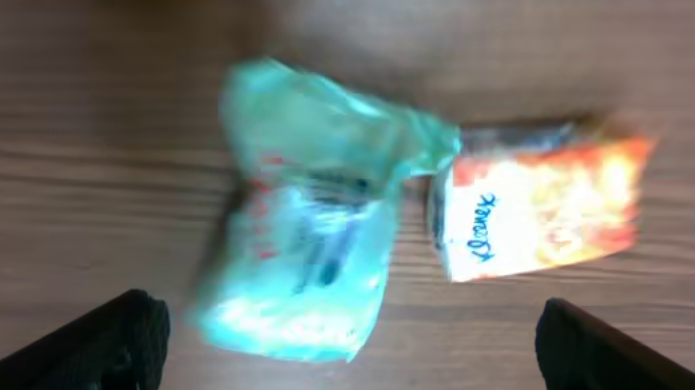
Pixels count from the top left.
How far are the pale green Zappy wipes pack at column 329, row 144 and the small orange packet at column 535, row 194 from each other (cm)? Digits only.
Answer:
8.3
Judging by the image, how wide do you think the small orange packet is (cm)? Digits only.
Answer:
8.3
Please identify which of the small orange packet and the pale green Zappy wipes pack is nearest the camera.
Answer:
pale green Zappy wipes pack
